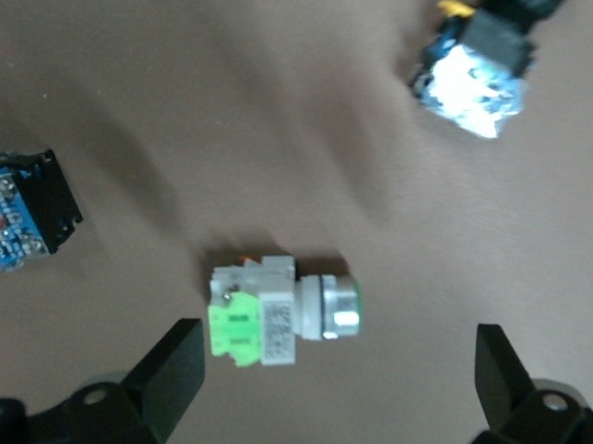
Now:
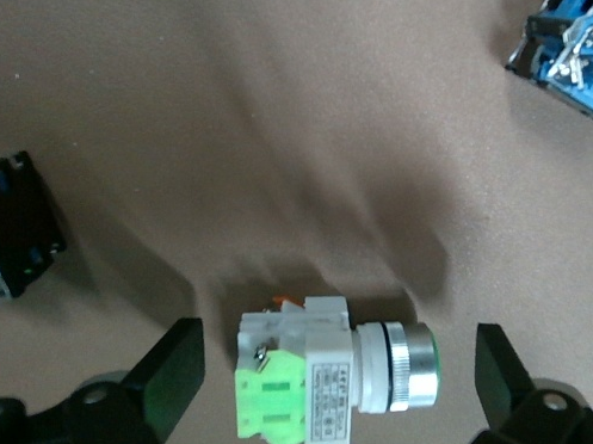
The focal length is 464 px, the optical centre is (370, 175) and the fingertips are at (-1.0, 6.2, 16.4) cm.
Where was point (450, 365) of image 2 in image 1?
[372, 305]
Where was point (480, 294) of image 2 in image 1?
[398, 254]
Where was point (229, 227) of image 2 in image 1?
[204, 204]
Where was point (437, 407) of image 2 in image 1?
[360, 336]
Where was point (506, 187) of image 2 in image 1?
[412, 173]
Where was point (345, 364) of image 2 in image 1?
[288, 302]
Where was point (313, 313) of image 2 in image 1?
[267, 267]
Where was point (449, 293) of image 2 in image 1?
[373, 253]
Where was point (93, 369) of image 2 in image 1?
[104, 309]
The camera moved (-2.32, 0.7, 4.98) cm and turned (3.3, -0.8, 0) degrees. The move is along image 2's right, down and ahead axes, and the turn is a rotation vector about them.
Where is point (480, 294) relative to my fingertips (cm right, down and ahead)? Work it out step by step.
In image 1: (398, 254)
Lens distortion: small
With the camera's turn undone = (398, 254) rotated by (-3.3, 0.8, 0) degrees = (405, 282)
Disparity in x = 405 - 480 = -75 px
Pixels from centre = 405 - 370 = 35 px
Depth = (focal length · move right - pixels from centre · move ahead) / disparity = (464 · (-2.32) - 35 · 4.98) / (-75) = (-1076.48 - 174.3) / (-75) = -1250.78 / (-75) = 16.7 cm
Right of the camera = (x - centre x) · depth / focal length = (480 - 370) · 16.7 / 464 = 4.0 cm
Down from the camera = (y - centre y) · depth / focal length = (294 - 175) · 16.7 / 464 = 4.3 cm
From the fingertips = (right, down, depth) - fingertips = (4.0, 4.3, 16.7) - (-1.0, 6.2, 16.4) = (5.0, -1.9, 0.3) cm
Between the fingers? no
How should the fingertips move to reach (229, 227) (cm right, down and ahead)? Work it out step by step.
In image 1: (204, 204)
Lens distortion: small
With the camera's turn undone = (204, 204) rotated by (-3.3, 0.8, 0) degrees = (210, 231)
Disparity in x = 210 - 229 = -19 px
Pixels from centre = 210 - 370 = -160 px
Depth = (focal length · move right - pixels from centre · move ahead) / disparity = (464 · (-2.32) - (-160) · 4.98) / (-19) = (-1076.48 - (-796.8)) / (-19) = -279.68 / (-19) = 14.7 cm
Right of the camera = (x - centre x) · depth / focal length = (229 - 370) · 14.7 / 464 = -4.5 cm
Down from the camera = (y - centre y) · depth / focal length = (227 - 175) · 14.7 / 464 = 1.6 cm
From the fingertips = (right, down, depth) - fingertips = (-4.5, 1.6, 14.7) - (-1.0, 6.2, 16.4) = (-3.5, -4.6, -1.7) cm
Between the fingers? no
